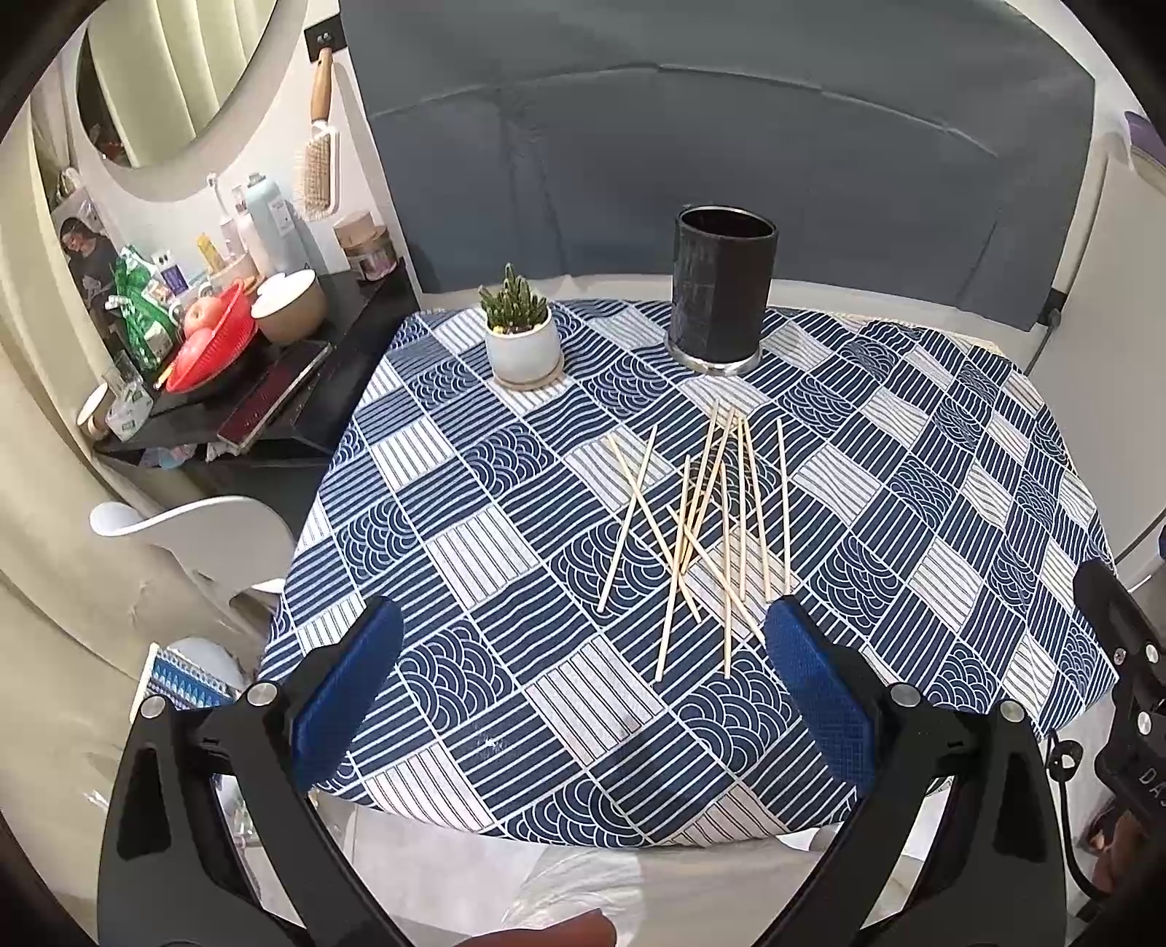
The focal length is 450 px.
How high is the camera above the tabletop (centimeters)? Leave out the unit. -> 32.5
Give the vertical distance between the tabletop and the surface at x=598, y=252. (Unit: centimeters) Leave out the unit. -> 4.4
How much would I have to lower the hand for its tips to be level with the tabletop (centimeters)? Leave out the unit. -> 20.0
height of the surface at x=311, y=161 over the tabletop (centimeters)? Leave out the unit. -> 28.1
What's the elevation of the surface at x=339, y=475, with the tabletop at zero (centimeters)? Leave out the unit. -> 0.0
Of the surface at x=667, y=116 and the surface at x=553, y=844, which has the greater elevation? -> surface at x=667, y=116
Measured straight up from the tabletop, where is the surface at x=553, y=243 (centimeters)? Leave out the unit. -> 6.2
